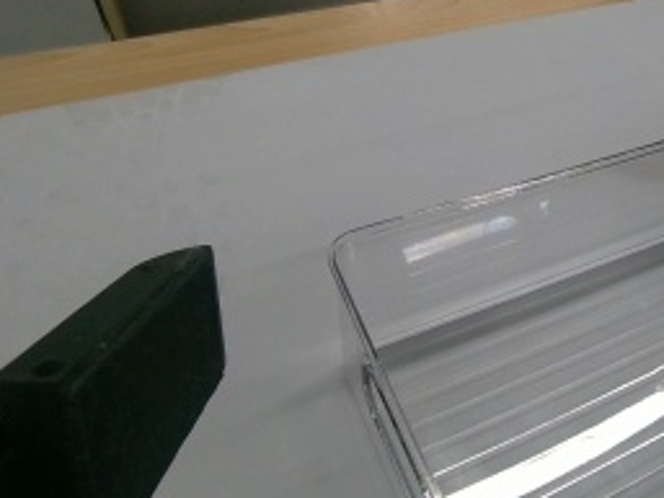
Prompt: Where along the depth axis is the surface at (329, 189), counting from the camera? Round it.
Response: Close to 30 cm.

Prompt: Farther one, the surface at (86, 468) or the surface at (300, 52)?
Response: The surface at (300, 52) is more distant.

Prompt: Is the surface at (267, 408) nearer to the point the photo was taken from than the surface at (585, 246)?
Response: yes

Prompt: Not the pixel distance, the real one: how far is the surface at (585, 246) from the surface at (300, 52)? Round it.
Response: Best guess: 25 cm.

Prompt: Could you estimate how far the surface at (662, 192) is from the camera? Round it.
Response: About 29 cm from the camera.

